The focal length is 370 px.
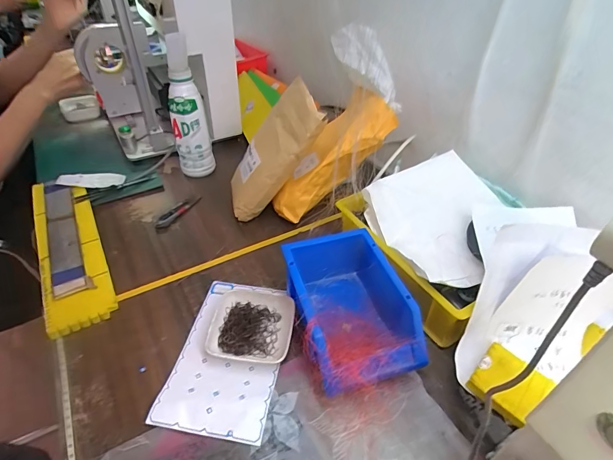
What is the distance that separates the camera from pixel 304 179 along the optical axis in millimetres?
594

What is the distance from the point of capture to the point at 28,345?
4.153 ft

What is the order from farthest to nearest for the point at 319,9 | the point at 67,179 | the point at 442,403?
1. the point at 319,9
2. the point at 67,179
3. the point at 442,403

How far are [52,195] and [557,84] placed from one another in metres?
0.757

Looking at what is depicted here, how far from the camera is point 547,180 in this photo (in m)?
0.483

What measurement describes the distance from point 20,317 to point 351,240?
2.388 feet

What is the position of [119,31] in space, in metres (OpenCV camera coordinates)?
(-0.364, -0.388, 0.726)

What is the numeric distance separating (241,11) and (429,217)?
73.9 cm

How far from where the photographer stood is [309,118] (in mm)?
540

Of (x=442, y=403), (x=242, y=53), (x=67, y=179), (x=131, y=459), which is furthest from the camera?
(x=242, y=53)

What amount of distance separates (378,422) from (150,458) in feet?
0.757

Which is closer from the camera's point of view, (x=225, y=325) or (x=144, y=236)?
(x=225, y=325)

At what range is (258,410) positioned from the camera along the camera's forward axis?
1.281ft

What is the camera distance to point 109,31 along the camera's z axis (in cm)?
73.3

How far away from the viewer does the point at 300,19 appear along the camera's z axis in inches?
33.77

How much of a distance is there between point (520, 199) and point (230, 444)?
0.473m

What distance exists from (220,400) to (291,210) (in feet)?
1.009

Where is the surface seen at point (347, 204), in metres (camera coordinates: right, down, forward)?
(0.062, -0.038, 0.561)

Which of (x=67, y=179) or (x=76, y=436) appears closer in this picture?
(x=76, y=436)

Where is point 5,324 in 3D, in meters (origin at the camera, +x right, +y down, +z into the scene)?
(-0.620, 0.193, 0.765)

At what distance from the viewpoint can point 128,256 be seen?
1.889 ft

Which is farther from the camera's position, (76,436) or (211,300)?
(211,300)

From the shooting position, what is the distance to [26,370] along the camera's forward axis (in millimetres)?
1281
